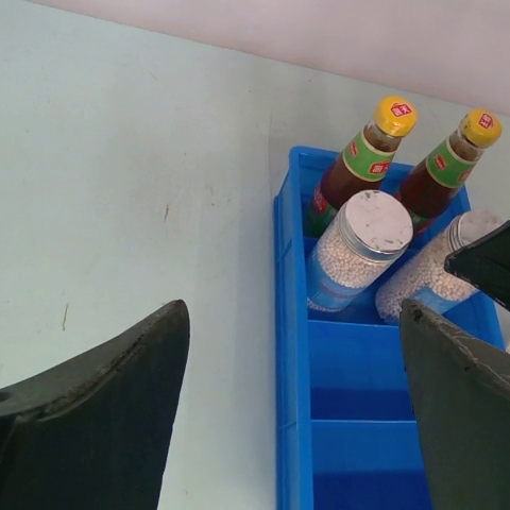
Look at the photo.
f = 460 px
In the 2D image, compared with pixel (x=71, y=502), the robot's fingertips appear higher.
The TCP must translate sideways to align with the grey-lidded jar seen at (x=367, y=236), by 5.2 centimeters right.
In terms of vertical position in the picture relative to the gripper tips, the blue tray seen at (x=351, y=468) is further down.
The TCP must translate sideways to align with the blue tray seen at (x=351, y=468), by 4.8 centimeters right.
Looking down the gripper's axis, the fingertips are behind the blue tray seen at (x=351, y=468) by 3.1 centimeters.
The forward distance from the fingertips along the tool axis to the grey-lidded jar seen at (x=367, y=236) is 14.4 centimeters.
